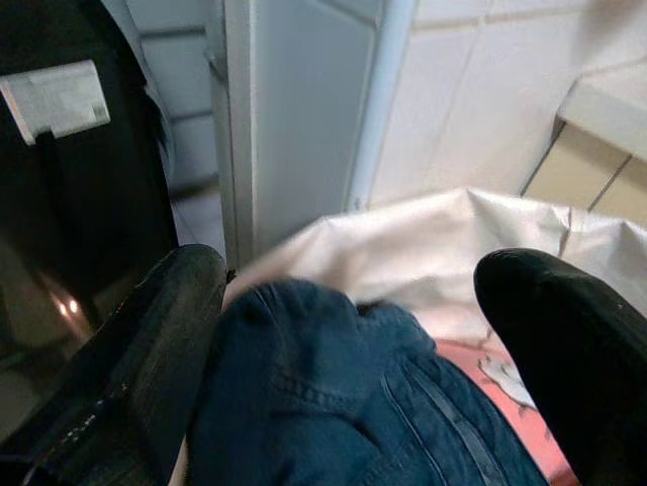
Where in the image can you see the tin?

I can't tell, because I don't see any tin.

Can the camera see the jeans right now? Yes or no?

yes

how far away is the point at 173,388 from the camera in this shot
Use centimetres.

Roughly 6.9 centimetres from the viewpoint.

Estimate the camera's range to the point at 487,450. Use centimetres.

Somewhere near 24.7 centimetres.

